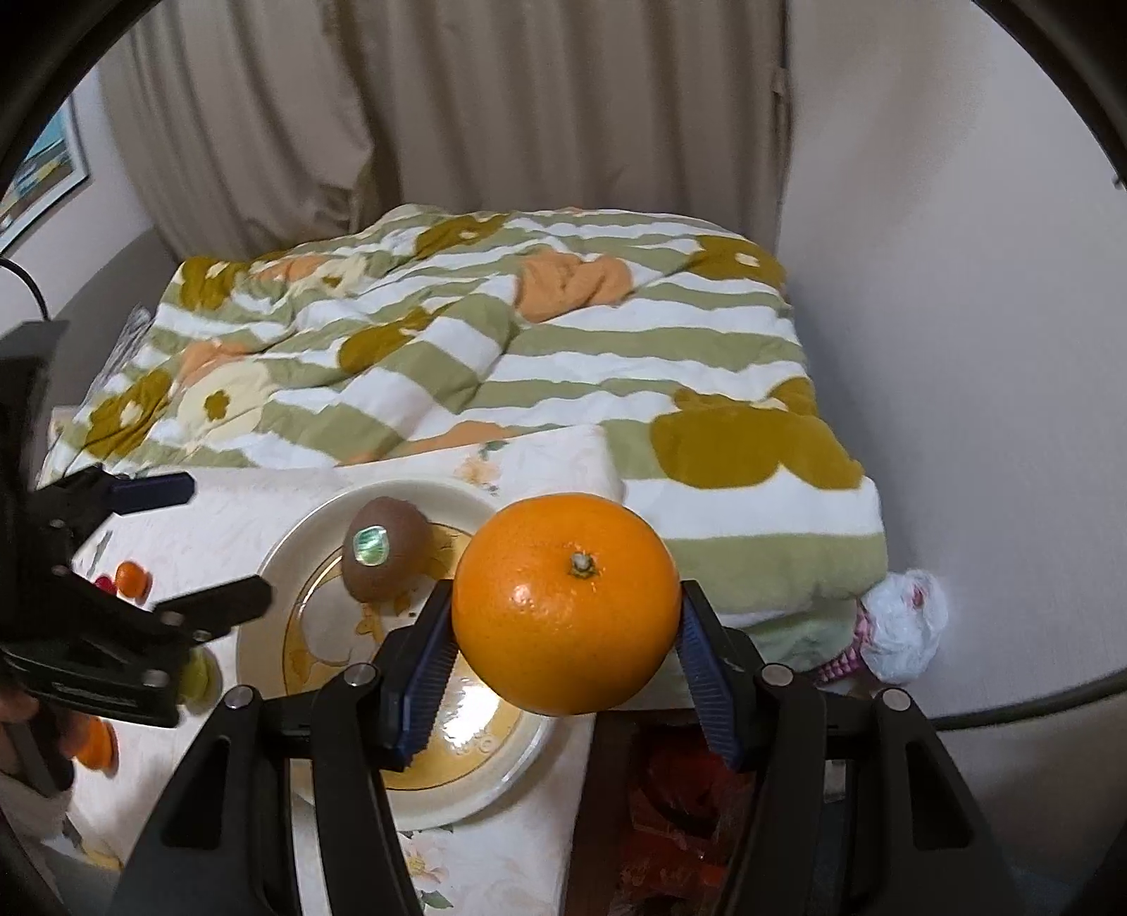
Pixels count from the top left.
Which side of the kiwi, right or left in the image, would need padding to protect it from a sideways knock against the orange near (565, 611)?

Right

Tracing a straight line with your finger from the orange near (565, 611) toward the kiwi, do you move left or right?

Left

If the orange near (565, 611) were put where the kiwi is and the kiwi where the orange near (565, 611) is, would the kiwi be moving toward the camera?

Yes

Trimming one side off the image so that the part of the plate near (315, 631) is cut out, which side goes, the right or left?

Left

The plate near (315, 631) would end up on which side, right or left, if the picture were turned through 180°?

Right

